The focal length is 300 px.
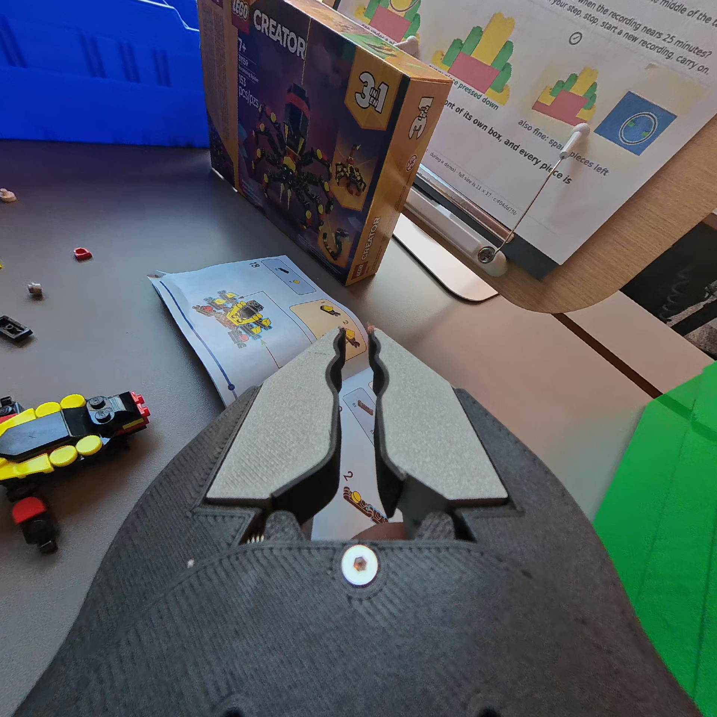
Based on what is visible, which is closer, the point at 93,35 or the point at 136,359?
the point at 136,359

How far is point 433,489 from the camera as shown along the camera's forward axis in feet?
0.215

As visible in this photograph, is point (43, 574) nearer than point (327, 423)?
No

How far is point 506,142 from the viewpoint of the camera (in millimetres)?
213

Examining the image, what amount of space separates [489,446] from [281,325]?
147mm

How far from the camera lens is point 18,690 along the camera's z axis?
9.8 centimetres

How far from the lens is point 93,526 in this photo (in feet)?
0.414

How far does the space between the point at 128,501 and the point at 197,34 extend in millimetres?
350

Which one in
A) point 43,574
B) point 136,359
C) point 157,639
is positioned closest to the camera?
point 157,639

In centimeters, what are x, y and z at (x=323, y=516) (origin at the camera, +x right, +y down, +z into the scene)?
(-1.7, 7.9, 15.0)

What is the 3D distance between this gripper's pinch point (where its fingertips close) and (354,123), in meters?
0.129

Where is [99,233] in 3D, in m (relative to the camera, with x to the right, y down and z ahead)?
(-0.186, -0.090, 0.217)

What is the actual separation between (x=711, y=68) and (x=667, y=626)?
0.892ft

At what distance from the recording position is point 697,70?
16.7cm

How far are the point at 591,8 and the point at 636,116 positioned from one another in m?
0.072

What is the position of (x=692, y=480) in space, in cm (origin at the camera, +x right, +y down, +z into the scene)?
(16.8, 6.2, 15.2)

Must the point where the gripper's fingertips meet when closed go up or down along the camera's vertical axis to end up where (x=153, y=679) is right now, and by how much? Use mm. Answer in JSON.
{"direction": "down", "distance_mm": 55}

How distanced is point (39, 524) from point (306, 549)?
13.4 centimetres

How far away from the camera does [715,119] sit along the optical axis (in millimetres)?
167

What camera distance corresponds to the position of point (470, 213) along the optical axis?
22.6 centimetres

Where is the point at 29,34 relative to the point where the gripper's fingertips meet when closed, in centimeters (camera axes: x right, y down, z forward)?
(-22.6, -20.9, 5.4)

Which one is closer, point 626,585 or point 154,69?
point 626,585

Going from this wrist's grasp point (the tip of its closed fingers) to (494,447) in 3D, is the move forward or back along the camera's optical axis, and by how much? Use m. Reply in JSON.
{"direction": "back", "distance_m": 0.077}

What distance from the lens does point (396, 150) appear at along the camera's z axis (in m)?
0.179

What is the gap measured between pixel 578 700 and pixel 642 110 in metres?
0.276

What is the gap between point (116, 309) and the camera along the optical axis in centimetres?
18.6

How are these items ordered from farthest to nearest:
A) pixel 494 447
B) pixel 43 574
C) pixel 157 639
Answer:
pixel 43 574
pixel 494 447
pixel 157 639
